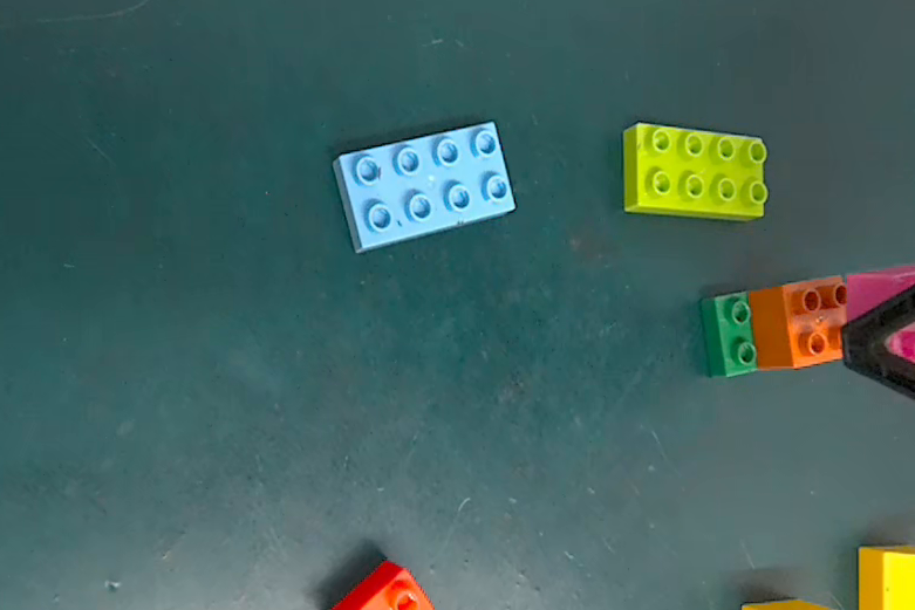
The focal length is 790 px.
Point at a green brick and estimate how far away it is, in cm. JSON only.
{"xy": [695, 171], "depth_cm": 31.6}
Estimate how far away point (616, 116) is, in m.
0.316
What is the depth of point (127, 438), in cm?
25.6
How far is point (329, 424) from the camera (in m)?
0.277
